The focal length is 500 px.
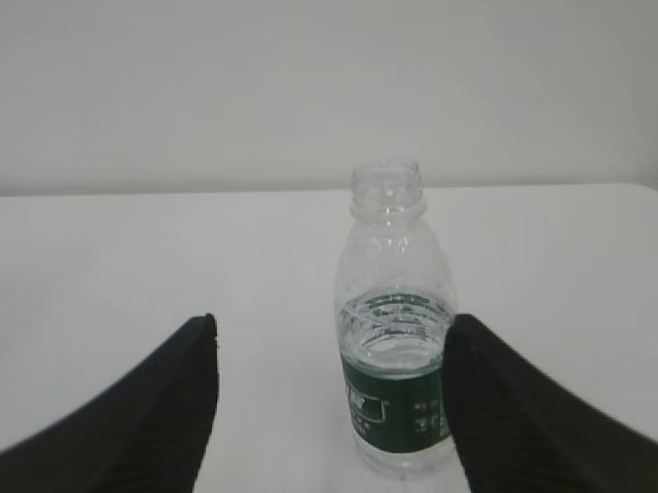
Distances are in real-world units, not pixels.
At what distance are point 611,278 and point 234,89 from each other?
0.388 m

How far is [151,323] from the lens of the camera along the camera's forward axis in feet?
1.312

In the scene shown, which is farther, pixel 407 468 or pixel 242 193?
pixel 242 193

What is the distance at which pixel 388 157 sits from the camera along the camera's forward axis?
54.5cm

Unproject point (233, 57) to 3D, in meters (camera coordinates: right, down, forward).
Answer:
(-0.097, -0.170, 0.505)

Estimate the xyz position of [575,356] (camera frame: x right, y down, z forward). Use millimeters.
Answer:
(159, 84, 332)

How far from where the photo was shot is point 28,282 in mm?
464

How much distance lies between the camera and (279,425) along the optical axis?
309 mm

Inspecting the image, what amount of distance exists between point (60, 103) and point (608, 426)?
2.013 ft

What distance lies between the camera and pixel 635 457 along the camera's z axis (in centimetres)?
6.8

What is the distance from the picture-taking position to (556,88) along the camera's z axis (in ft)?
1.583

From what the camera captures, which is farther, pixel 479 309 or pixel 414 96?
pixel 414 96

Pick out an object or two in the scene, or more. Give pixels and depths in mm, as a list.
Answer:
- bottle [396,340]: 236 mm

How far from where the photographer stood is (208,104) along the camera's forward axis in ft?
1.762

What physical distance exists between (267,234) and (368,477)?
26.8cm

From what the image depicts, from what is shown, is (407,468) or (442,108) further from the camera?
(442,108)

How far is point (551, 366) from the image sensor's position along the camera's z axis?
1.074 feet

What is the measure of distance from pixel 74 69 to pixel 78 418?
21.57 inches
